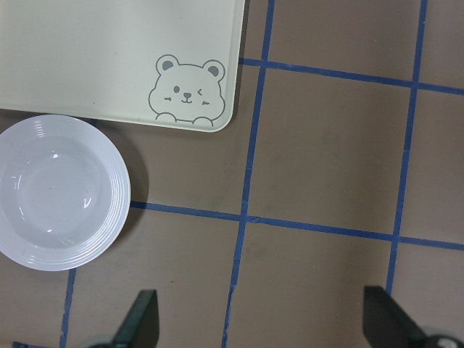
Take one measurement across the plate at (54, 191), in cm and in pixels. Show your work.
True span ≈ 22.2 cm
Opposite edges: (65, 117), (65, 270)
Span in pixels = 270 - 117 = 153 px
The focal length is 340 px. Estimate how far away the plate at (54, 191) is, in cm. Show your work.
Depth = focal length × true span / span in pixels = 340 × 22.2 / 153 = 49.3 cm
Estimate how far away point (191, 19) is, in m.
0.511
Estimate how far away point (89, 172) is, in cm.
50.5
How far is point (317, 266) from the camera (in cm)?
51.9
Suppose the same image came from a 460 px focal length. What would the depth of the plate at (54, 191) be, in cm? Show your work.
Depth = focal length × true span / span in pixels = 460 × 22.2 / 153 = 66.7 cm
